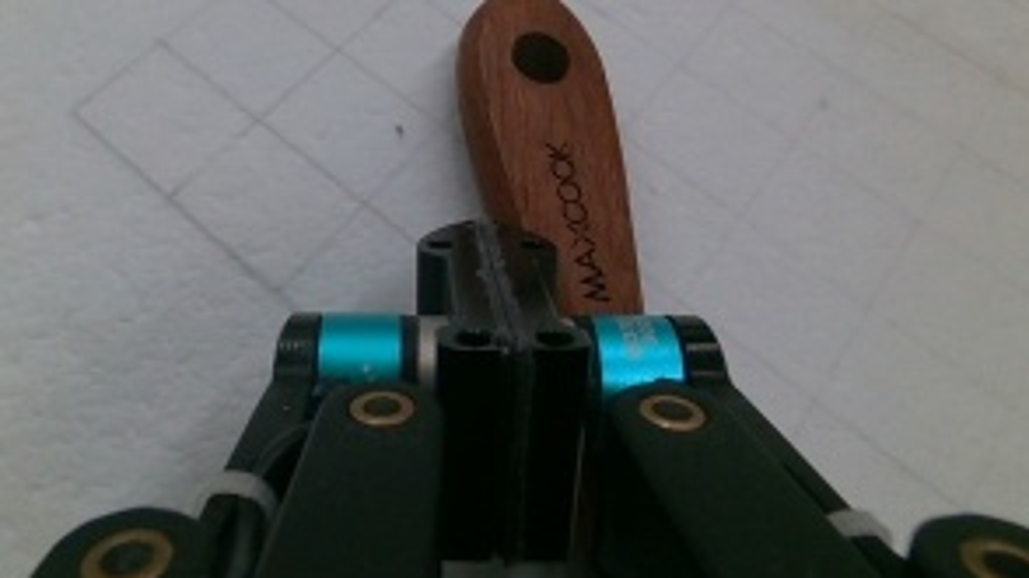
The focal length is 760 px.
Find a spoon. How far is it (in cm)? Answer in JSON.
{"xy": [540, 148], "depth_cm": 10.0}
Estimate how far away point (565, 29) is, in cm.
11.0
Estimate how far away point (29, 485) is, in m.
0.10
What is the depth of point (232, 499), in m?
0.07
